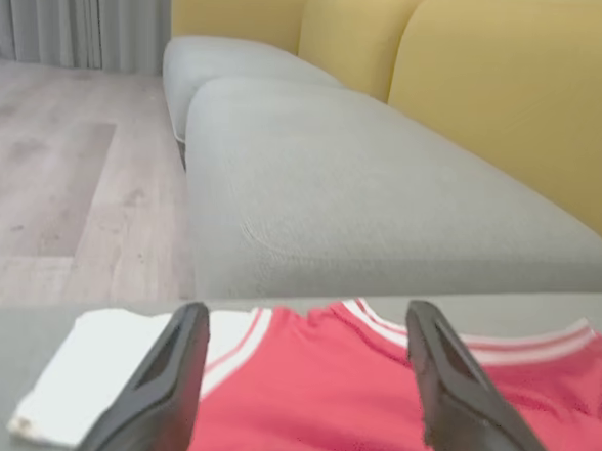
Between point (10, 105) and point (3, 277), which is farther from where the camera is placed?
point (10, 105)

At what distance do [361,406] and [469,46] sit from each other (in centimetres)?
114.7

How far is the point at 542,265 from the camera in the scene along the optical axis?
62.3 centimetres

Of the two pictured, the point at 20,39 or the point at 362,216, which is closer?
the point at 362,216

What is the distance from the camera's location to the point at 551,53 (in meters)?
0.948

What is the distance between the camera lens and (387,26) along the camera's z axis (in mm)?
1627

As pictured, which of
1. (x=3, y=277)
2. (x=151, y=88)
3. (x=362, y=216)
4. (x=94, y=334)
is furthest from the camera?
(x=151, y=88)

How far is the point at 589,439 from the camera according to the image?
243 mm

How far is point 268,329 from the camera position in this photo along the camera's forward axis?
0.328m

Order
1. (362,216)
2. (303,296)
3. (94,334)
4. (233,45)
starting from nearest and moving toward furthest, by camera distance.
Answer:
(94,334) → (303,296) → (362,216) → (233,45)

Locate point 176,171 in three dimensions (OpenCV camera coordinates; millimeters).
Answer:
(-425, -183, 1739)

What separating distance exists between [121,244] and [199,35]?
1.530 metres

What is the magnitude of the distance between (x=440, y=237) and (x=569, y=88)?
0.482 m

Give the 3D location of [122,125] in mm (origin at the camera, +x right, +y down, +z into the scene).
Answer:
(-761, -424, 2180)

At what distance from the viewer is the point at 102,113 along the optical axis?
229.8 centimetres

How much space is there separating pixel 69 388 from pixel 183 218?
113.7 cm

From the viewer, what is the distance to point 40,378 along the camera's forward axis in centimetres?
26.7

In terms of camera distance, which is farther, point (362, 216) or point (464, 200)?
point (464, 200)

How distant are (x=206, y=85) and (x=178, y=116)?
1.052ft

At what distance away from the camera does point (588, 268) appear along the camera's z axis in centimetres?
64.5

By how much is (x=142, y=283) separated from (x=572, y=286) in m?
0.808

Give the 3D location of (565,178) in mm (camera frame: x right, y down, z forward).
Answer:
(458, -81, 871)

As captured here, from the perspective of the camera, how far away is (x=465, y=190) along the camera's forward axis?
732 mm
